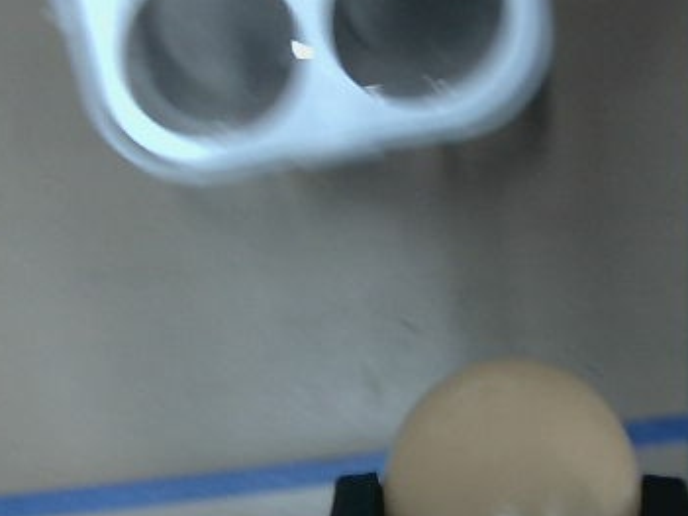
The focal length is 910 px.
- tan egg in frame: yes
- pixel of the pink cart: pink cart not visible
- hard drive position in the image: not found
